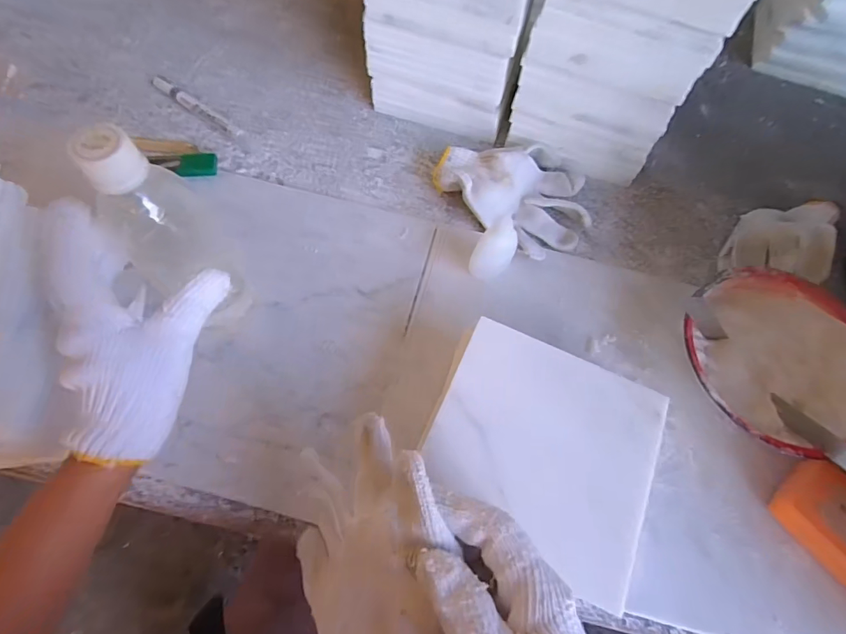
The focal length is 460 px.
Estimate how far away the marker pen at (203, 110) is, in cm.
53.2
